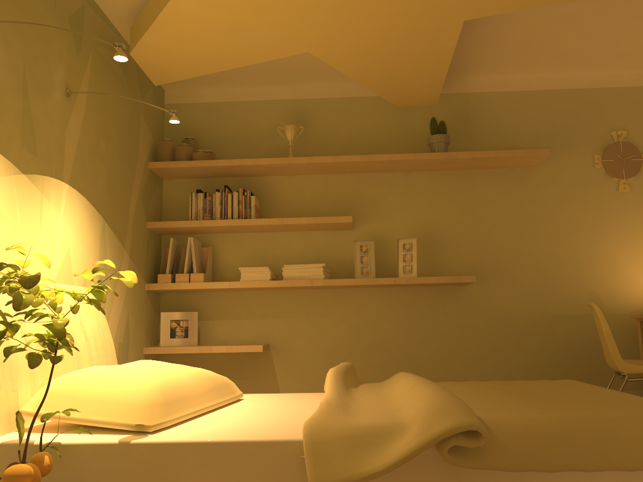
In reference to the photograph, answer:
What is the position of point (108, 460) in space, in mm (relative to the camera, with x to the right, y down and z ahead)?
(-596, 615, 1561)

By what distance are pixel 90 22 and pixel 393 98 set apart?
1.85 m

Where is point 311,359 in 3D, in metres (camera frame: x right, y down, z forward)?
(-0.07, 0.79, 3.73)

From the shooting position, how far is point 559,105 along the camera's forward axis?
3907 millimetres

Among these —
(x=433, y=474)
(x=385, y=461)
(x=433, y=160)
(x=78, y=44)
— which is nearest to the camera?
(x=385, y=461)

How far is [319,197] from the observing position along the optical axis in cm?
388

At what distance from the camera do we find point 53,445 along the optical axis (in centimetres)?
157

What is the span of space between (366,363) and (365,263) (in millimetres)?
668

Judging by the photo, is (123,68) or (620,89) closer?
(123,68)

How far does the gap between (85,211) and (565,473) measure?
2339 mm

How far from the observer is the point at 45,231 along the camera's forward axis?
7.79 feet

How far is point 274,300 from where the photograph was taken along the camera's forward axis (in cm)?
379

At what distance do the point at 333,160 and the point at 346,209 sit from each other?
16.1 inches

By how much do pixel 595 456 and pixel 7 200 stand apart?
2.14 m

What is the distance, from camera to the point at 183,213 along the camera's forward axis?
154 inches

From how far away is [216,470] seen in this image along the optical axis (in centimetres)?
154

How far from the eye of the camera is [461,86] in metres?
3.96

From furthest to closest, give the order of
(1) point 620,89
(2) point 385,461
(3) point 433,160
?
(1) point 620,89
(3) point 433,160
(2) point 385,461

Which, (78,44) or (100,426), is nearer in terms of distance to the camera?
(100,426)

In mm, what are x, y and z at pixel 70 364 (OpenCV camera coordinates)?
(-986, 485, 2189)

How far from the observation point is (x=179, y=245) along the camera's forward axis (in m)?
3.88

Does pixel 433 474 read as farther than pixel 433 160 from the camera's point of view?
No

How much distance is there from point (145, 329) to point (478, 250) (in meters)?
2.25
